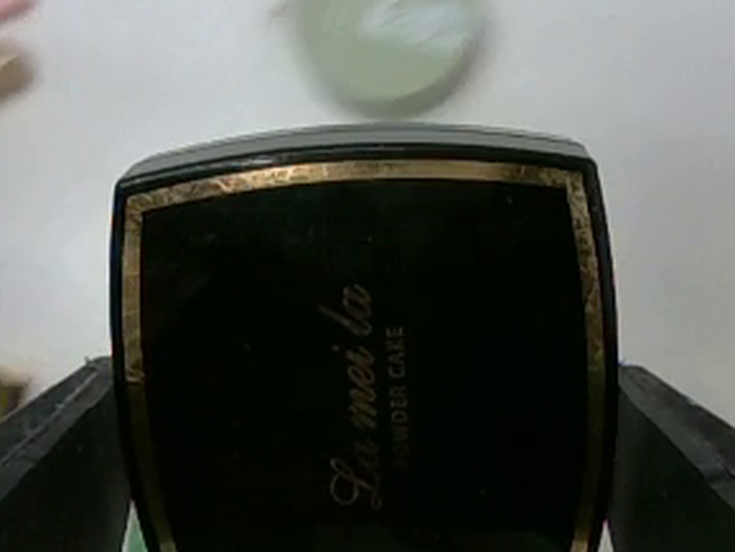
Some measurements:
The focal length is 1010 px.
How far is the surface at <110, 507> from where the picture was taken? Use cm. Estimated at 13.5 centimetres.
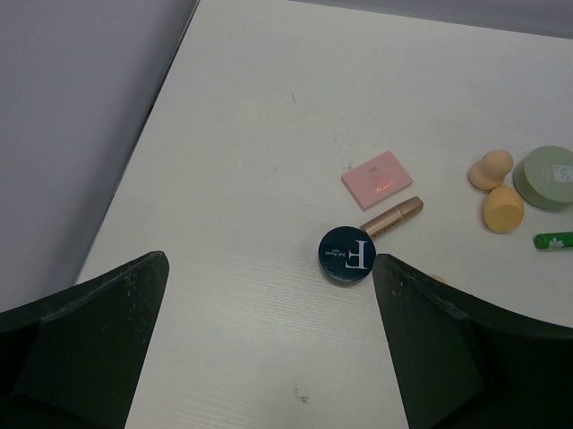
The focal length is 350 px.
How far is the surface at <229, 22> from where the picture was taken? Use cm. Estimated at 55.1 centimetres.
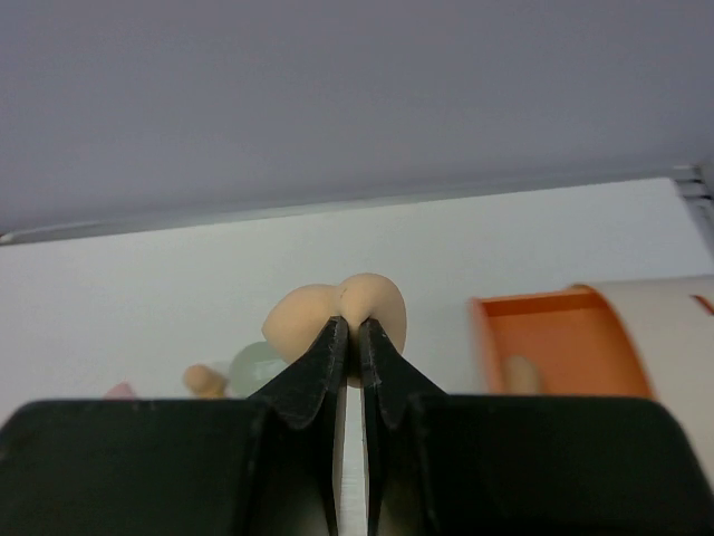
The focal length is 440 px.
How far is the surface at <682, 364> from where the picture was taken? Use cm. Estimated at 24.9 centimetres.
